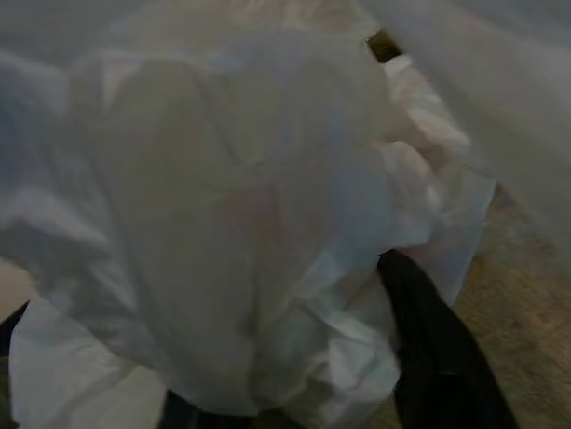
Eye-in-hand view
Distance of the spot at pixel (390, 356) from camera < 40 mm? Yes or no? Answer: no
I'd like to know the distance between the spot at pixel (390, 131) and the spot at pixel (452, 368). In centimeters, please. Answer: 7.1 cm
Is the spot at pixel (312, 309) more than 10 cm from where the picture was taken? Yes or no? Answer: no
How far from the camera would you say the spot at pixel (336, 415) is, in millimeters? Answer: 76 mm
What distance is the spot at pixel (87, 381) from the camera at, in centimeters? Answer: 11.0 cm
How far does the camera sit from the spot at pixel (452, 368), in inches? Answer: 2.7 in
